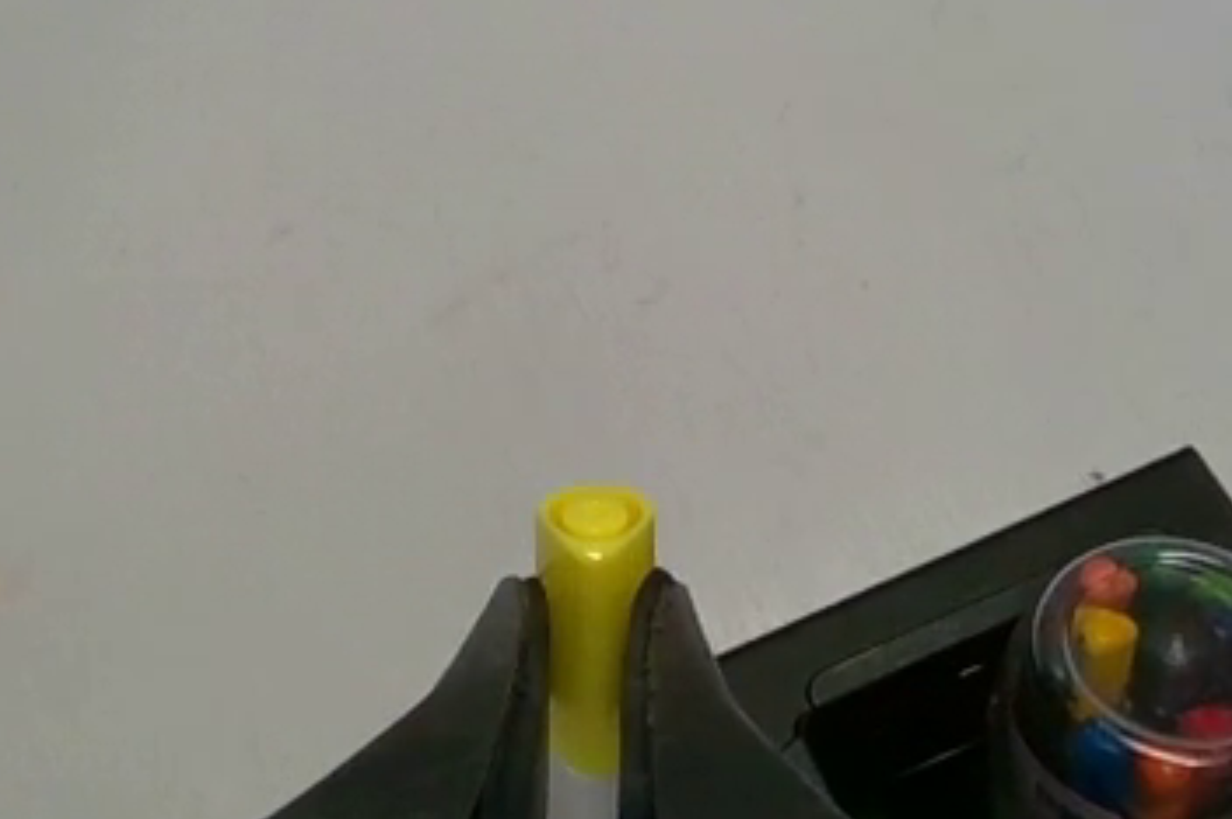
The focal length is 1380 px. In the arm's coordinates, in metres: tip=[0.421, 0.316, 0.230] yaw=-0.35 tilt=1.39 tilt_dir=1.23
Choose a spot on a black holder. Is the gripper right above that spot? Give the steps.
Black holder: pixel (922, 610)
Going straight down, the gripper lands at: (601, 617)
Offset right in the image ≈ 0.046 m
Offset up in the image ≈ 0.033 m
Image right, in the arm's axes = (cos(yaw), sin(yaw)) = (cos(-0.35), sin(-0.35)) = (0.939, -0.343)
Image up, in the arm's axes = (-sin(yaw), cos(yaw)) = (0.343, 0.939)
Move = offset right × image right + offset up × image up = 0.046 × (0.939, -0.343) + 0.033 × (0.343, 0.939) = (0.055, 0.015) m
New position = tip + move = (0.421, 0.316) + (0.055, 0.015) = (0.476, 0.331) m
Length of the move = √(0.055² + 0.015²) = 0.057 m
Lined up (within 0.02 m)? 0.057 ≥ 0.02, so no
